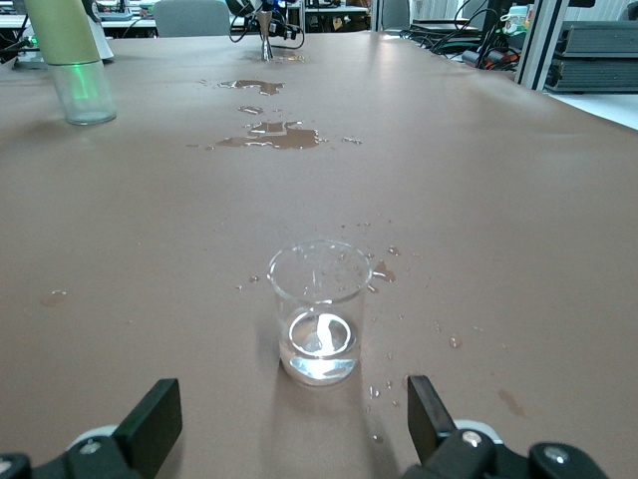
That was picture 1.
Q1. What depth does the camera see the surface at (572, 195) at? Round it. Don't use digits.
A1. Thirty-eight centimetres.

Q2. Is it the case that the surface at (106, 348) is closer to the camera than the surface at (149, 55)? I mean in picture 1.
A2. Yes.

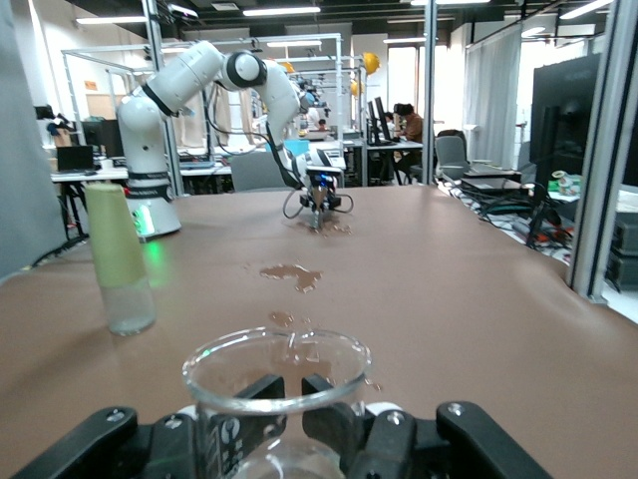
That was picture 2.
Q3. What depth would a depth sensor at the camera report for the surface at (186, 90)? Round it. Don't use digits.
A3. One hundred seven centimetres.

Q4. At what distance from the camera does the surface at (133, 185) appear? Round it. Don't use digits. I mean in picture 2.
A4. One hundred ten centimetres.

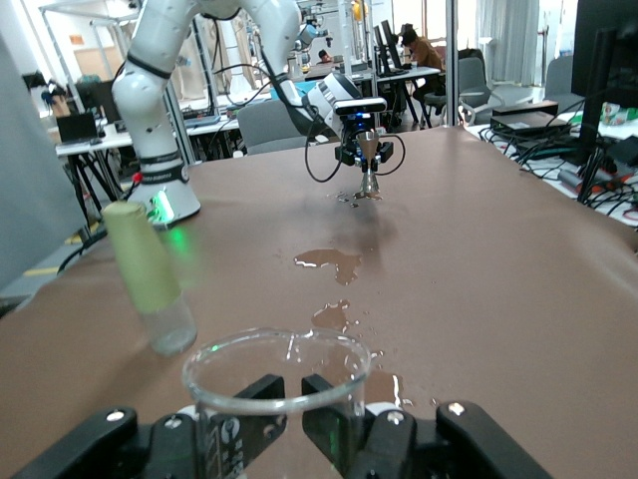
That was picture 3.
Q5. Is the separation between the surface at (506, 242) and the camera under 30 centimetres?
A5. No.

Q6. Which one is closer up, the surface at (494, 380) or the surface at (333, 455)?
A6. The surface at (333, 455).

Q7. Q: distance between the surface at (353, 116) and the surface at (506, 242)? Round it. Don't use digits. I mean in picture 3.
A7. Forty-three centimetres.

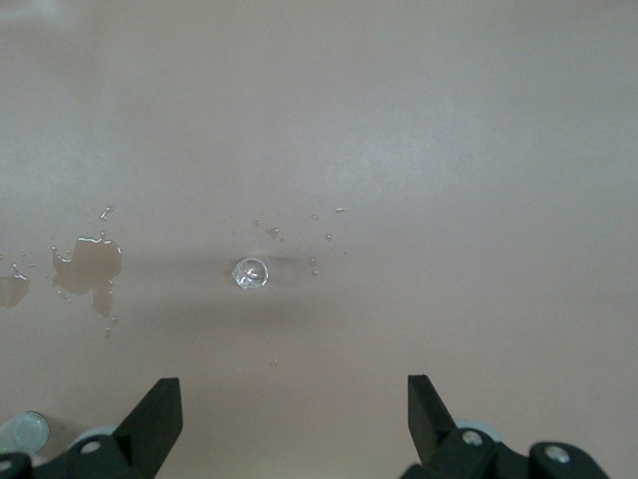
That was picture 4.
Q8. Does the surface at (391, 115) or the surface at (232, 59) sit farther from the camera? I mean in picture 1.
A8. The surface at (232, 59).

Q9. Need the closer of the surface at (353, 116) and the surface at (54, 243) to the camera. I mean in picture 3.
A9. The surface at (353, 116).

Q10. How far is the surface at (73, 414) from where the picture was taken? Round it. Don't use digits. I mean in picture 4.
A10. Sixty-eight centimetres.

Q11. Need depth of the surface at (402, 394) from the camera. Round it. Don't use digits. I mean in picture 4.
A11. Sixty-eight centimetres.

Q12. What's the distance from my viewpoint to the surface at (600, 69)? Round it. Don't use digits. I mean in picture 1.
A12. Seventy-six centimetres.

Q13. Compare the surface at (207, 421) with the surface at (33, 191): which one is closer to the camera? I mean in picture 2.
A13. The surface at (207, 421).

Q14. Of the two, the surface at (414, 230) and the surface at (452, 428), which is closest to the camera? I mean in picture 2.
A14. The surface at (452, 428).

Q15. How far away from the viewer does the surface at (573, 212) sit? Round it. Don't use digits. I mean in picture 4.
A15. Sixty-four centimetres.

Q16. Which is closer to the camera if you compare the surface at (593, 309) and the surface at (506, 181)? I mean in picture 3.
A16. The surface at (593, 309).

